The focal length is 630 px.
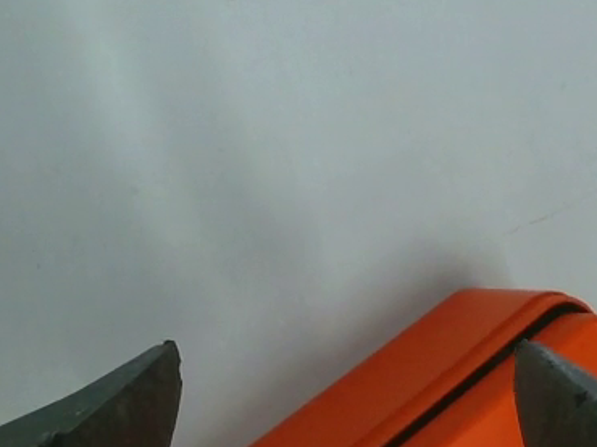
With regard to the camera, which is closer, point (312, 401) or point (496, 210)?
point (312, 401)

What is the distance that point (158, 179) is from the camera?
0.769 feet

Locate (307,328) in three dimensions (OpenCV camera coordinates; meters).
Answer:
(0.004, 0.042, 0.251)

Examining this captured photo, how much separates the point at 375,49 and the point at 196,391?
0.16 m

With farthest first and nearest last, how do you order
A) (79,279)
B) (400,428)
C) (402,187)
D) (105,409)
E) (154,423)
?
(402,187) > (79,279) > (400,428) > (154,423) > (105,409)

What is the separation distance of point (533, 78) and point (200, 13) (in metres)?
0.16

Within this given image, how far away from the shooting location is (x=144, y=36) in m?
0.24

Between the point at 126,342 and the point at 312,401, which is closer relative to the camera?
the point at 126,342

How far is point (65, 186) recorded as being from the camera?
0.731ft

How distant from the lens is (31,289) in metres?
0.22

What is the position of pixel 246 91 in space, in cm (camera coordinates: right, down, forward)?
(-2.0, -5.0, 24.9)

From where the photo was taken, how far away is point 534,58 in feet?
0.99

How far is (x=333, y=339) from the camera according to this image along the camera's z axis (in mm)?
254

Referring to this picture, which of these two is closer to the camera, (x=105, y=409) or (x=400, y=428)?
(x=105, y=409)

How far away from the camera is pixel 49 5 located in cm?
22.6

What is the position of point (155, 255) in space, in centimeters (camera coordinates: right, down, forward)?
(-5.1, 1.2, 23.2)

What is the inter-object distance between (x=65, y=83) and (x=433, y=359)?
0.527 ft

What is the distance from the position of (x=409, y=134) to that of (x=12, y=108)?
5.99 inches

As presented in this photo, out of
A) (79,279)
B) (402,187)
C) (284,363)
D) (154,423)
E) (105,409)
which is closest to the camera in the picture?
(105,409)

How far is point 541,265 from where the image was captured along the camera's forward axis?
0.974ft

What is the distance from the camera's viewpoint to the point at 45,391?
8.43 inches

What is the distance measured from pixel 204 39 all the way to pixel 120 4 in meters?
0.03

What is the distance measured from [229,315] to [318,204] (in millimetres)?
57
